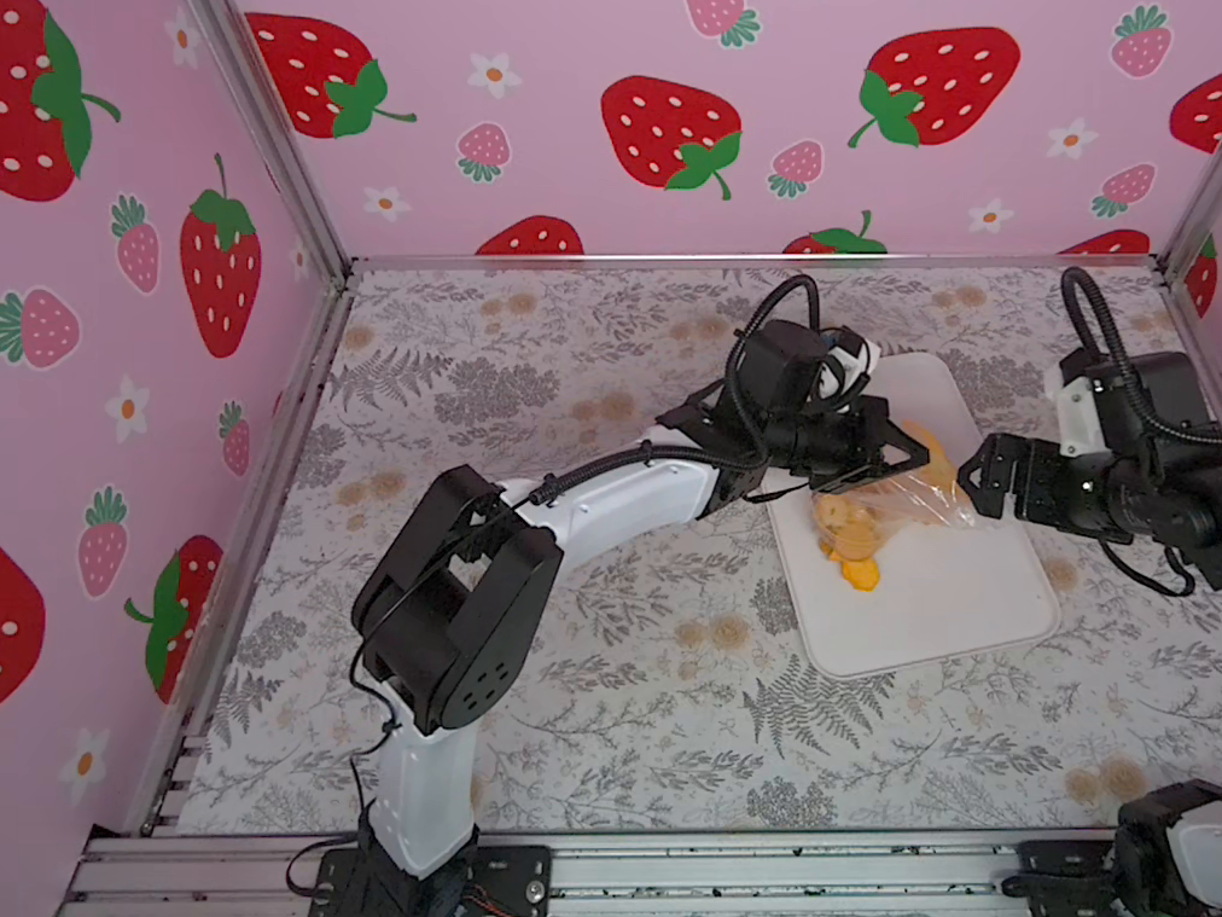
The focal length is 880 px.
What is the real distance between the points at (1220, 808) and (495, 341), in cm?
90.1
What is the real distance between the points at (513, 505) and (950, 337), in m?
0.78
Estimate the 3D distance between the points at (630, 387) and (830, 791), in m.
0.51
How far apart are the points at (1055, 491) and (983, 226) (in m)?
0.64
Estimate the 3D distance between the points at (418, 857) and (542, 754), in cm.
22.1
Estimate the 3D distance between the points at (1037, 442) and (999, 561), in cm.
30.0
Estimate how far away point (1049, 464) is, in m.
0.69
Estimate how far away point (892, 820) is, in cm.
79.8
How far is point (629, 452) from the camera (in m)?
0.61
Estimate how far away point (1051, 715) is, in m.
0.85
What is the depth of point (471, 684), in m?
0.49
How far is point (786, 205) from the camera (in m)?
1.20
